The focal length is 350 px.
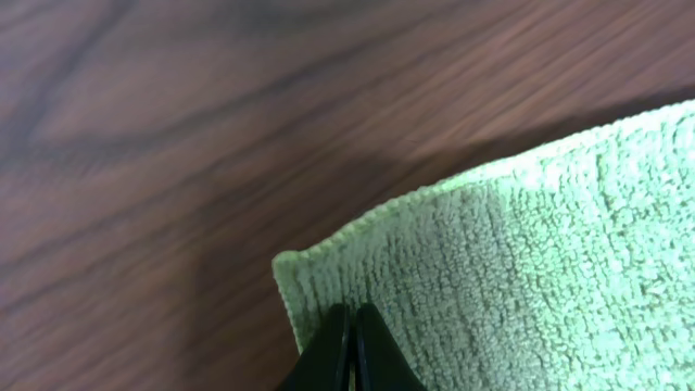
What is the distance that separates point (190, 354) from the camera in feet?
0.332

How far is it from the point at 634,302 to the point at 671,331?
1.1 centimetres

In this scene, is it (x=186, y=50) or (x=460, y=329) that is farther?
(x=186, y=50)

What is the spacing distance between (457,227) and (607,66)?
0.068 metres

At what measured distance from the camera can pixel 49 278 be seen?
0.110m

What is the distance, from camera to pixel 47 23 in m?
0.129

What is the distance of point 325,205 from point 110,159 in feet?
0.243

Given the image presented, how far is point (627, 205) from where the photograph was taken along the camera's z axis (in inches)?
3.91

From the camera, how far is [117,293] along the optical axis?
0.107m

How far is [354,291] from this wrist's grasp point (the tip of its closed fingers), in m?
0.010

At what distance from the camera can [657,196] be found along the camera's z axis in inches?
3.89

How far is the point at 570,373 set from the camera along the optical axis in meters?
0.096

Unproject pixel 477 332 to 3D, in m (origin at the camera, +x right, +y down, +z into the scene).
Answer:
(0.036, 0.039, 0.099)

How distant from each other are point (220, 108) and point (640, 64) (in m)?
0.131

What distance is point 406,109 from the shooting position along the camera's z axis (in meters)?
0.109

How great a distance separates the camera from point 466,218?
0.335 feet

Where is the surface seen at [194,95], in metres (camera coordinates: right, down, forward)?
(-0.052, -0.034, 0.117)

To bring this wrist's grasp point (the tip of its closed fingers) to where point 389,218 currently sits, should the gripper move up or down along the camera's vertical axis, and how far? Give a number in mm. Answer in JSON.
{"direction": "up", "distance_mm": 27}

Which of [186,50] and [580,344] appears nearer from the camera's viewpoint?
[580,344]

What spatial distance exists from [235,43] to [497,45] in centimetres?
8.6

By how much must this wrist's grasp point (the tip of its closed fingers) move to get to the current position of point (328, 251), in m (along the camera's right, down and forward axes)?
(-0.005, -0.017, 0.008)

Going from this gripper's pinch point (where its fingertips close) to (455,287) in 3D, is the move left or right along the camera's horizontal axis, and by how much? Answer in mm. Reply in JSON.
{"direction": "right", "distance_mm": 31}

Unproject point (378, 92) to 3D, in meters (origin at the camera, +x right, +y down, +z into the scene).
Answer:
(0.009, -0.032, 0.111)
